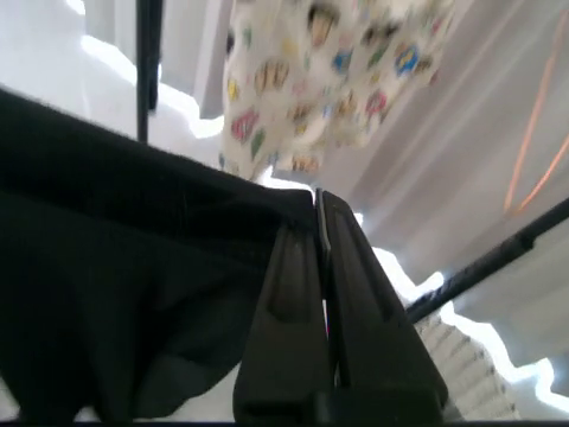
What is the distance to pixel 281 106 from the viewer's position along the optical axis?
0.564 m

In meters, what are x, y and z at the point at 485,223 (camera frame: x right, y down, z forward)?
(0.582, 0.028, 1.111)

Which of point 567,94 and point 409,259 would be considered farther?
point 409,259

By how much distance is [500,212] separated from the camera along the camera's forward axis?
3.495 feet

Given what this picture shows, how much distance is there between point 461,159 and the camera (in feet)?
3.470

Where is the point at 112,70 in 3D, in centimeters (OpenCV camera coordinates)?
(-65.3, -54.3, 144.5)

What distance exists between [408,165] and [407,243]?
0.963 feet

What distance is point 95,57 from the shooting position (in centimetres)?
145.8

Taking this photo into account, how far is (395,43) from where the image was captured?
21.07 inches

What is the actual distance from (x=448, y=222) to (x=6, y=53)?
1.637 m

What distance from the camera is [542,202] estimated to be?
98.0 centimetres

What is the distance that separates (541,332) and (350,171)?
0.772 metres

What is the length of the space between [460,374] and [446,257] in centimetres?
52.5

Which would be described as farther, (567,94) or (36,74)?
(36,74)

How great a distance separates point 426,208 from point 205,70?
2.919ft

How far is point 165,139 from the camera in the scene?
4.492ft

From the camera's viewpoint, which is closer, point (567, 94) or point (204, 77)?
point (567, 94)

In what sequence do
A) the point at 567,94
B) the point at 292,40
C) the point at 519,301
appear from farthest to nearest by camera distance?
the point at 519,301 > the point at 567,94 > the point at 292,40

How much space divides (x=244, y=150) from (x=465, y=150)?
2.314 ft

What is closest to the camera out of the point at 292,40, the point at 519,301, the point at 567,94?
the point at 292,40

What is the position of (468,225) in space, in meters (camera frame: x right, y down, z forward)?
(0.550, 0.036, 1.145)

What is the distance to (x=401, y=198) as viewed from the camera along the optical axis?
4.113ft

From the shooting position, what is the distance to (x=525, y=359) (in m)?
1.249
